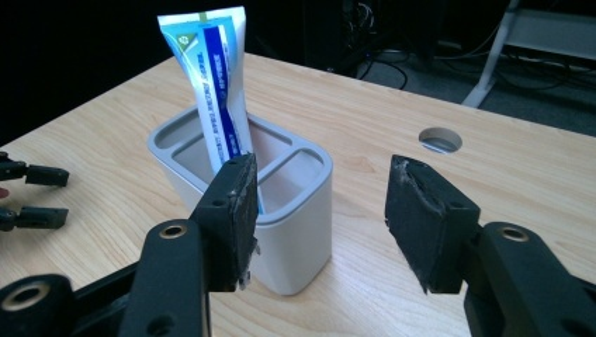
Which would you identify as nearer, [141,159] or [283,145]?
[283,145]

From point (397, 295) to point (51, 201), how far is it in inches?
15.86

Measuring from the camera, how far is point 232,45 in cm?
21.0

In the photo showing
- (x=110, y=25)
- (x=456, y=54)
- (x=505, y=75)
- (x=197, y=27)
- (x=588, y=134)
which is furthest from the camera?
(x=456, y=54)

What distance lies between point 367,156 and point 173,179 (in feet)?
0.728

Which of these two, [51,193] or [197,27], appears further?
[51,193]

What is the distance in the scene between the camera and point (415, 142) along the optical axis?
0.375 metres

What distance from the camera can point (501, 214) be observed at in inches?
11.46

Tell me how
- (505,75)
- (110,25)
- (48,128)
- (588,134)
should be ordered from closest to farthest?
(48,128) < (110,25) < (588,134) < (505,75)

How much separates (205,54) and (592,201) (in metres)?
0.370

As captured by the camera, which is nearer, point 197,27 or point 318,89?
point 197,27

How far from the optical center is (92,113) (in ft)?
1.653

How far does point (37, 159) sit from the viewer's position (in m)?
0.429

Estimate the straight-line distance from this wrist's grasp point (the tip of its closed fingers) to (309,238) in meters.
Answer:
0.111

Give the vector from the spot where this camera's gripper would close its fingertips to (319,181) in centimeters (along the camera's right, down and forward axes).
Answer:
(0.5, 0.2, 7.9)

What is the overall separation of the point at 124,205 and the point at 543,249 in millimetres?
382

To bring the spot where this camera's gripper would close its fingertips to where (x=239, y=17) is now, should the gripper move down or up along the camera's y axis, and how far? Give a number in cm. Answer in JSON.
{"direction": "up", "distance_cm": 11.1}

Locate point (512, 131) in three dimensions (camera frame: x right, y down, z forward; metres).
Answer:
(0.263, -0.045, 0.371)

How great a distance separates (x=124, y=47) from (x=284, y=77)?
1.558 ft

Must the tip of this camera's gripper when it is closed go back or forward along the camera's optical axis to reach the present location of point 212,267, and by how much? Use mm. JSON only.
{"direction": "back", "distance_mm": 36}

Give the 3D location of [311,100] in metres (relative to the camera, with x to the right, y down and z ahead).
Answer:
(0.021, -0.103, 0.464)

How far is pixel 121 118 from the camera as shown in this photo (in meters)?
0.481

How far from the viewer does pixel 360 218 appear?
305 mm

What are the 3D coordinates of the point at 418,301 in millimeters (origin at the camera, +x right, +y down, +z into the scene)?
(97, 107, 243)

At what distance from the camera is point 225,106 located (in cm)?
21.6

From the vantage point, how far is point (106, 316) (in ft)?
0.198

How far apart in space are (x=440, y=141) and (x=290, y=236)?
286 mm
